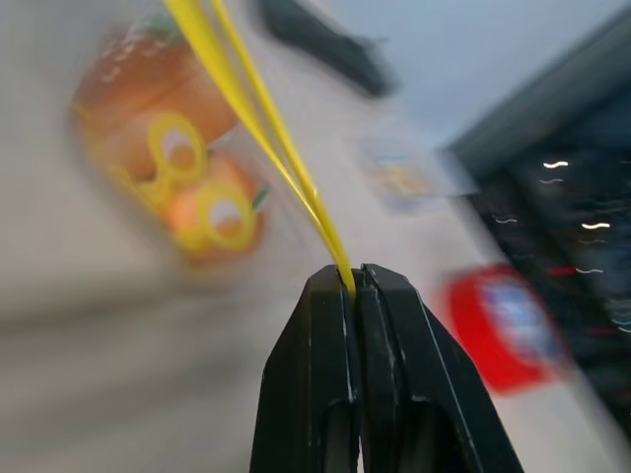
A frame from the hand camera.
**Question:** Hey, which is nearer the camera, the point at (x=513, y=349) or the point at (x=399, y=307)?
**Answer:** point at (x=399, y=307)

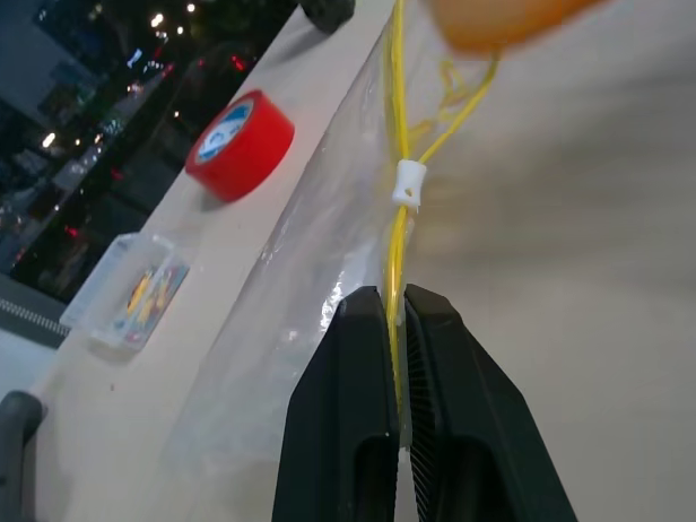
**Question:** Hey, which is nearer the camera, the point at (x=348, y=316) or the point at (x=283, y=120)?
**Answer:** point at (x=348, y=316)

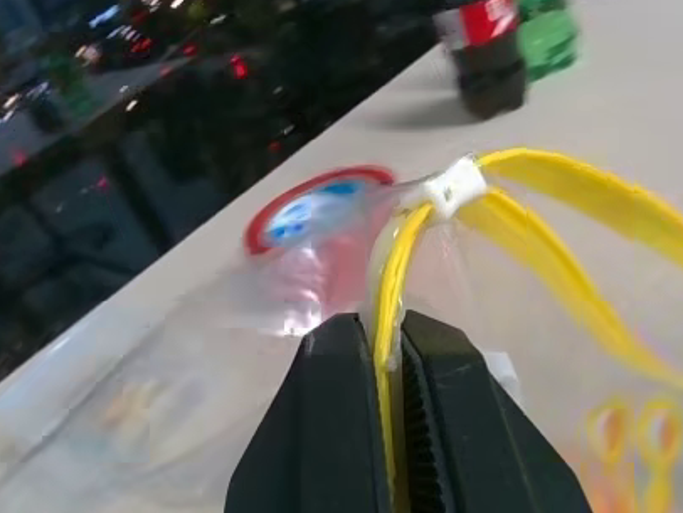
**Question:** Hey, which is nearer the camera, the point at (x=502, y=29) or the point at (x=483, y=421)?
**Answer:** point at (x=483, y=421)

